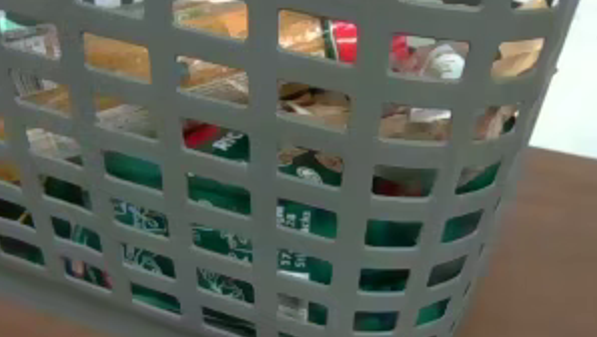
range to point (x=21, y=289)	36 centimetres
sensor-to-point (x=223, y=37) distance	21 centimetres
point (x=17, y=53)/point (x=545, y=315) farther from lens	point (x=545, y=315)
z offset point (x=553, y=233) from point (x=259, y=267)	20 centimetres
